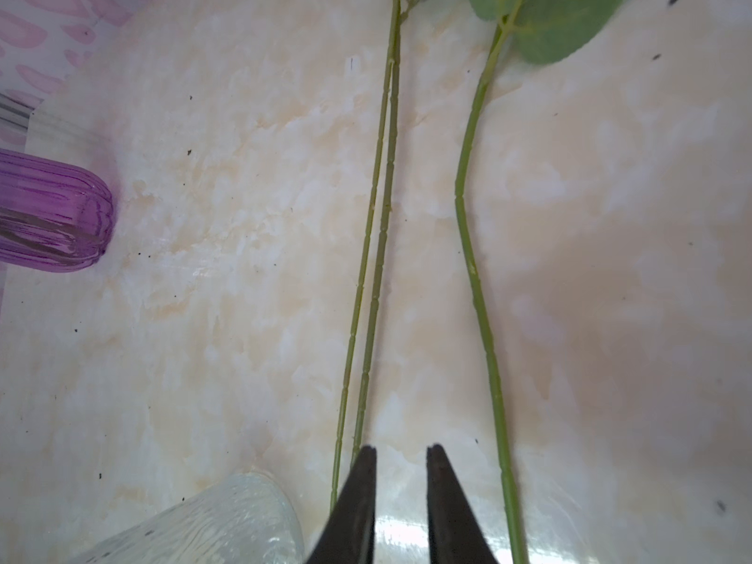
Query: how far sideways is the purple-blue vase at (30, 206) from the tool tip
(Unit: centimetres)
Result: 32.7 cm to the left
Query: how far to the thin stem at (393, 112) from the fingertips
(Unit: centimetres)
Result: 17.3 cm
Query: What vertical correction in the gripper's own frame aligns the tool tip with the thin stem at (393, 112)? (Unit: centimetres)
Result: 8.8 cm up
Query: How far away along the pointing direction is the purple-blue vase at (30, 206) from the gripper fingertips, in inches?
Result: 8.8 in
